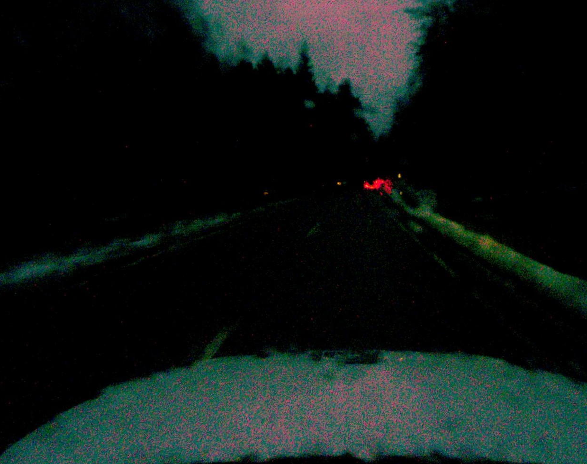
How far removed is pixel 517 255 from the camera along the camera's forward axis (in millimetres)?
7819

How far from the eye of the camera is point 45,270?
31.8 feet

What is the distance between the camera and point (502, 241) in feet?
29.3

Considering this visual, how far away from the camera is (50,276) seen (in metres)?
8.83

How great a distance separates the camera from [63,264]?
1138cm

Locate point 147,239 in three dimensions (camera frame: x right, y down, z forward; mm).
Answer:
(-4496, 112, 15164)

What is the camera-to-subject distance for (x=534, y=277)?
6247mm

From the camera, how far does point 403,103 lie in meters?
62.0

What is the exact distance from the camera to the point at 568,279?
573cm

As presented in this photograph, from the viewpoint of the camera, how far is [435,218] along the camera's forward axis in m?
15.4
